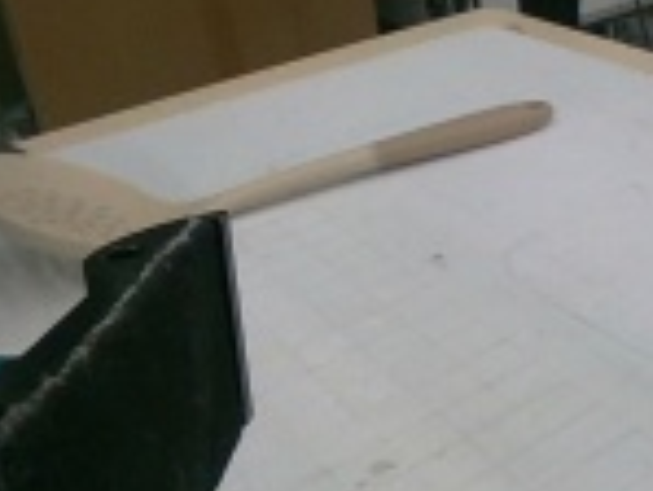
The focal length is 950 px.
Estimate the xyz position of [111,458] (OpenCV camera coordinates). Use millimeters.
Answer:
(-16, 16, 77)

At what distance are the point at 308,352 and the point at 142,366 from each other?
33.7 centimetres

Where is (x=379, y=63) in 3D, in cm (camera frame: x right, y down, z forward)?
(4.4, -14.4, 75.8)

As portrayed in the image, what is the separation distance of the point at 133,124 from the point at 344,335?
0.36 metres

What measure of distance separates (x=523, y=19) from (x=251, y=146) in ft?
0.99

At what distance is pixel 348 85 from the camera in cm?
72.6

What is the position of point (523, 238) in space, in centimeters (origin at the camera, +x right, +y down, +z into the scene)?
(9.9, -0.3, 46.6)

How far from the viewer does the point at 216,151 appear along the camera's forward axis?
2.129 feet

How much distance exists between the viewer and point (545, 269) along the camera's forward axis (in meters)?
0.44

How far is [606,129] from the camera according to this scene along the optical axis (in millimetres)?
564

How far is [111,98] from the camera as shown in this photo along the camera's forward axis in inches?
84.59

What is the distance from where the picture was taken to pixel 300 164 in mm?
603

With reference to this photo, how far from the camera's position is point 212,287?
9.4 centimetres

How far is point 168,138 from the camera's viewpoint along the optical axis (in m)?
0.69

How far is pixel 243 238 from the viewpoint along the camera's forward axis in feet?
1.73

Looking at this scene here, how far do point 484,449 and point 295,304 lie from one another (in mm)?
144

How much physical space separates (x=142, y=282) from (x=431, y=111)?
58.0 cm
